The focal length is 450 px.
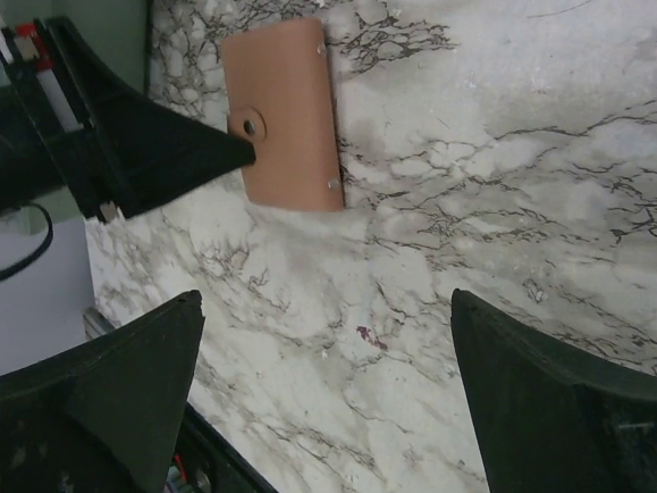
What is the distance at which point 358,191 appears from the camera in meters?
0.26

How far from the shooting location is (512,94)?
18.4 centimetres

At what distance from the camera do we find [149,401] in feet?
0.36

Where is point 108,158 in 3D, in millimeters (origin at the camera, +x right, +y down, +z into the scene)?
(-111, -44, 226)

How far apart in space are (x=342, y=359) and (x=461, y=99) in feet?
0.60

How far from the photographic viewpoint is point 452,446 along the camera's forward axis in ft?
0.82

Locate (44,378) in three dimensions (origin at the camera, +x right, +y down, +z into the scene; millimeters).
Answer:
(-51, 24, 80)

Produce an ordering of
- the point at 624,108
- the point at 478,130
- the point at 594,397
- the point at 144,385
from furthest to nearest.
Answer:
the point at 478,130, the point at 624,108, the point at 144,385, the point at 594,397

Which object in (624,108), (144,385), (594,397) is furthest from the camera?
(624,108)

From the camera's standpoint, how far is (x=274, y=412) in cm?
38.1

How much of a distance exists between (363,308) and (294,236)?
71 millimetres

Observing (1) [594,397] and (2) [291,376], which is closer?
(1) [594,397]

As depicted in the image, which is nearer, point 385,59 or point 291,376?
point 385,59

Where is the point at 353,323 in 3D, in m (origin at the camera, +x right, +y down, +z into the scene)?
(0.016, 0.049, 0.285)

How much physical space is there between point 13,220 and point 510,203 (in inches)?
15.47

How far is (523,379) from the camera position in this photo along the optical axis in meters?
0.09

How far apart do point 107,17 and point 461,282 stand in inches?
13.34

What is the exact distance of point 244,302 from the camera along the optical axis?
0.37 meters

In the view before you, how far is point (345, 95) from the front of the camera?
248 mm

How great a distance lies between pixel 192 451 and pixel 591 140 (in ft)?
1.69

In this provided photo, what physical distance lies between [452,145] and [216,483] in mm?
462

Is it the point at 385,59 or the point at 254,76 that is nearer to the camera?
the point at 385,59

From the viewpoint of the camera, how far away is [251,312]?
1.209 ft
